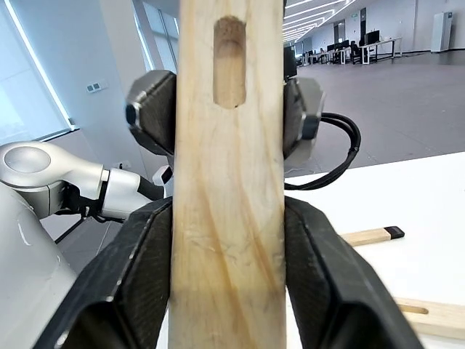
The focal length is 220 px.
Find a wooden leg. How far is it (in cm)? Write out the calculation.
Location: (228, 301)
Edges: (176, 174), (282, 174)
Span in the image = 282 - 176 = 106 px
Physical span: about 3.9 cm
Depth = focal length * physical span / span in the image = 220 * 3.9 / 106 = 8.1 cm
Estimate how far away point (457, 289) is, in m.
0.29
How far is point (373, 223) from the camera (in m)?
0.44
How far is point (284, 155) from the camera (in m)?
0.08
